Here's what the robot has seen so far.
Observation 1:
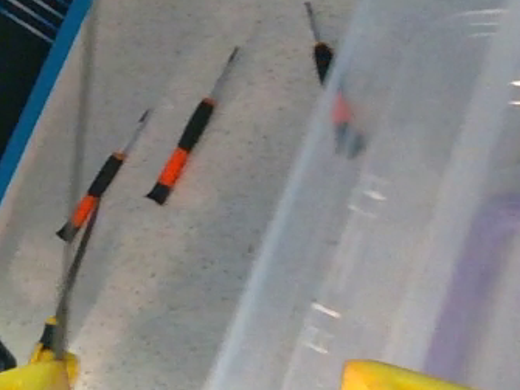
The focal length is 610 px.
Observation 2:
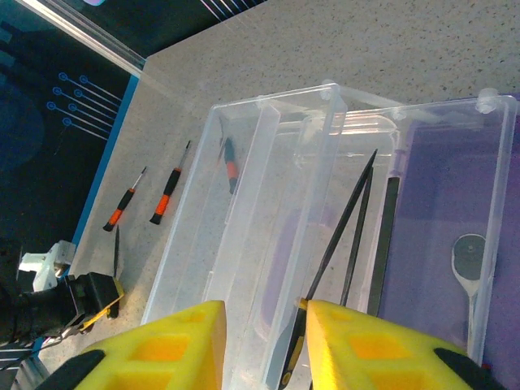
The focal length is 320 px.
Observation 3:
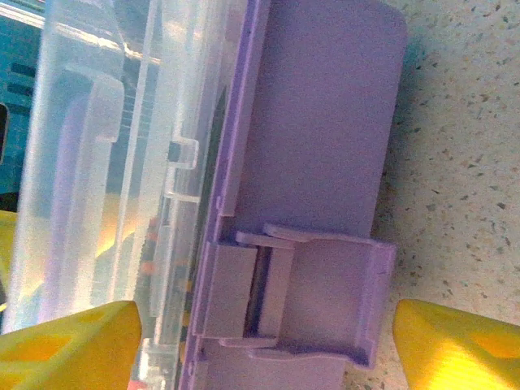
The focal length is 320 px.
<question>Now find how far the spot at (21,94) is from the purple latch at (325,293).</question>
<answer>About 79.2 cm.</answer>
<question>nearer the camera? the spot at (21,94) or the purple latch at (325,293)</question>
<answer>The purple latch at (325,293).</answer>
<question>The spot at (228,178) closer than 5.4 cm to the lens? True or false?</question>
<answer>False.</answer>
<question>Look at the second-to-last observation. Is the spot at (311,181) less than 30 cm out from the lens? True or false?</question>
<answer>True.</answer>
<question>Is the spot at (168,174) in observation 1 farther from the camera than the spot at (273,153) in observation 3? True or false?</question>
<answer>True.</answer>
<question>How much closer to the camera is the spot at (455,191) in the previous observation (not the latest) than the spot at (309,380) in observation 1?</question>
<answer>10.0 cm.</answer>
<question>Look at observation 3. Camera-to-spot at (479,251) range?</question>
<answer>About 12.2 cm.</answer>
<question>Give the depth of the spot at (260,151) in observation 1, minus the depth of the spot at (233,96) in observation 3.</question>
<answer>34.7 cm.</answer>
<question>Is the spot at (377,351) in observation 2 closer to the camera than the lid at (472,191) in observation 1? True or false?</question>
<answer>True.</answer>
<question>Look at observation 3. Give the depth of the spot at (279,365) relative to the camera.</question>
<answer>About 10.6 cm.</answer>
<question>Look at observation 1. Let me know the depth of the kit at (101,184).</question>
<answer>About 54.5 cm.</answer>
